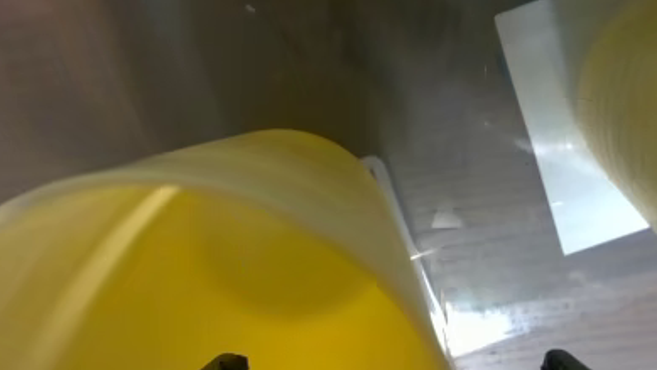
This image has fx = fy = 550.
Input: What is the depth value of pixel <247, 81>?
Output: About 155mm
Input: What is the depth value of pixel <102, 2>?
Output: About 153mm
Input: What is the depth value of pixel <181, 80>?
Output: About 157mm
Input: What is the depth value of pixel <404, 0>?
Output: About 144mm
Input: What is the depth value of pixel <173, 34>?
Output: About 153mm
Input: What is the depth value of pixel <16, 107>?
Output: About 164mm
